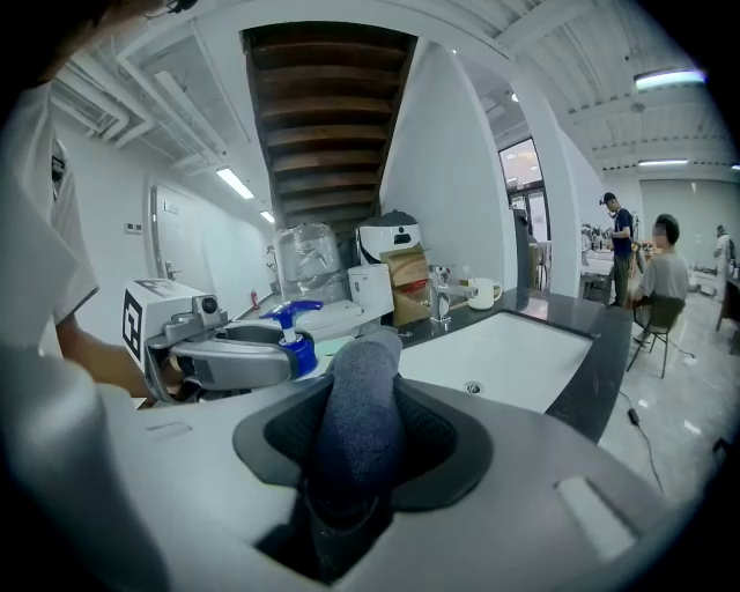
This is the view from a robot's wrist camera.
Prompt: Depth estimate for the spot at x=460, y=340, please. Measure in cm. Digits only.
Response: 42

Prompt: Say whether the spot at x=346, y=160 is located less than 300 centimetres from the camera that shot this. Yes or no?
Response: Yes

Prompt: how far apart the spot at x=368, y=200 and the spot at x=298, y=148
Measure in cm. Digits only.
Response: 109

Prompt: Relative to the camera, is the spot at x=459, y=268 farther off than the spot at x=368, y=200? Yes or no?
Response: No

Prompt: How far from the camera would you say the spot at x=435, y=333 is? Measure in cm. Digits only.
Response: 45

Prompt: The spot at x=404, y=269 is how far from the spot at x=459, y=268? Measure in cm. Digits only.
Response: 44

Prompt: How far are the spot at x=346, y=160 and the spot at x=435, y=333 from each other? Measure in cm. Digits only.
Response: 195

